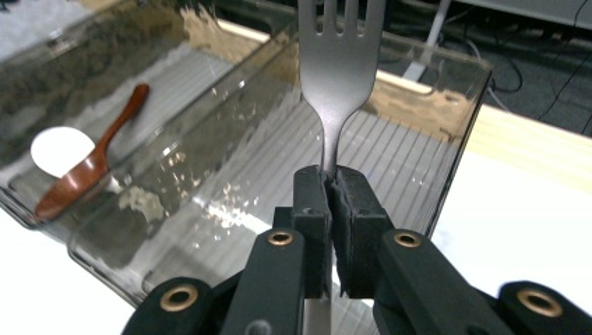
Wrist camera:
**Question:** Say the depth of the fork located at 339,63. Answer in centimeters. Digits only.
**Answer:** 9.2

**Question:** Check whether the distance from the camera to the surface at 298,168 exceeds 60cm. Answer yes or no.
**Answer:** no

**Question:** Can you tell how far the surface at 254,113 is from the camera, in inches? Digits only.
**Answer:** 10.0

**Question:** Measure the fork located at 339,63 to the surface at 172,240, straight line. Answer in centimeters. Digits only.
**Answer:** 19.6

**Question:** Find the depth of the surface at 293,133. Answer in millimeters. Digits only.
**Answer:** 290

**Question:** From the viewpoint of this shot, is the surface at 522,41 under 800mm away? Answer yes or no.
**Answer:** no

